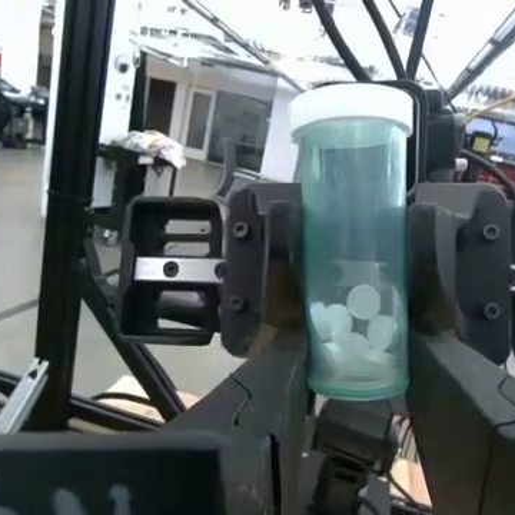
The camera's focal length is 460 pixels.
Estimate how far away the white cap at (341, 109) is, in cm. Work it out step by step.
Real size ≈ 2.6 cm
Endpoints: (289, 110), (412, 108)
Size in the image = sqrt((412 - 289)^2 + (110 - 108)^2) = 123 px
Depth = focal length * real size / size in the image = 460 * 2.6 / 123 = 9.7 cm
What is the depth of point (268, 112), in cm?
524.3
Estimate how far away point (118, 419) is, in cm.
60.3
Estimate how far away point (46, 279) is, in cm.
50.9
